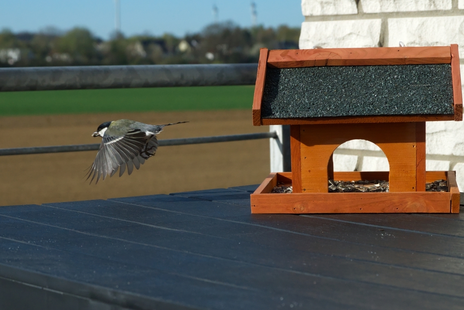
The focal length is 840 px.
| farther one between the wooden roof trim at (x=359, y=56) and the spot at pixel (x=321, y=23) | spot at pixel (x=321, y=23) |
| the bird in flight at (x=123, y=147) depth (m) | 1.34 |
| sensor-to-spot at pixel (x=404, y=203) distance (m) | 1.20 |
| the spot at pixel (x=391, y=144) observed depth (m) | 1.21 |
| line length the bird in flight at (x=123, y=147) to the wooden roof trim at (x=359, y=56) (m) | 0.40 |
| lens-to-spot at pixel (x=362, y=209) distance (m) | 1.21 |
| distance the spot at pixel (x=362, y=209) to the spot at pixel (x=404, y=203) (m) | 0.06 |
